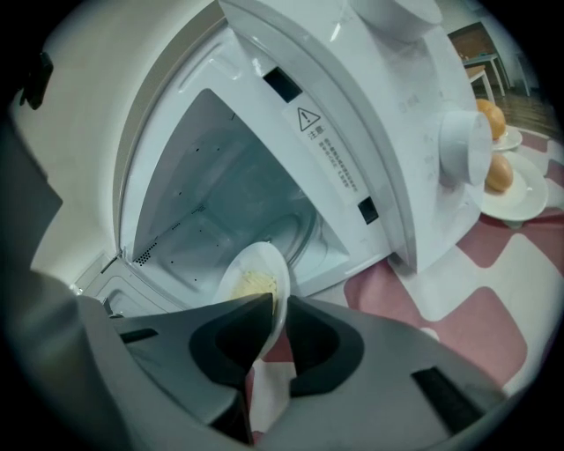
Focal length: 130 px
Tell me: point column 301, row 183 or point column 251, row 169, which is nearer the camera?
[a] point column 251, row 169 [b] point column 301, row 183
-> b
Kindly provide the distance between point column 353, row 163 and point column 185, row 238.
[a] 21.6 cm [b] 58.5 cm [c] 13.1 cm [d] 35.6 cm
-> d
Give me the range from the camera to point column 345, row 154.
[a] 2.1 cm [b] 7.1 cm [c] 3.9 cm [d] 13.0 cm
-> b
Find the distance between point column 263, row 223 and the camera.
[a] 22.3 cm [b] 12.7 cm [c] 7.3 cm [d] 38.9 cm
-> d
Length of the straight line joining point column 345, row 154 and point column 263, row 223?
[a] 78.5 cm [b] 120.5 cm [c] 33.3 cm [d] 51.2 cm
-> c
